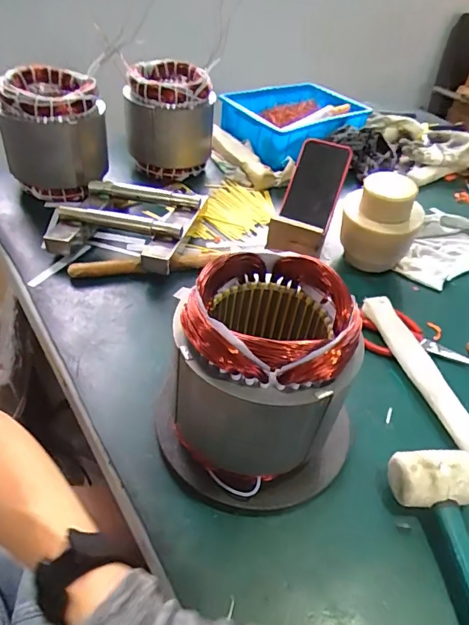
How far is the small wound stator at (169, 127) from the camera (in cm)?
79.0
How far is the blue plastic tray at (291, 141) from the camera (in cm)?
94.8
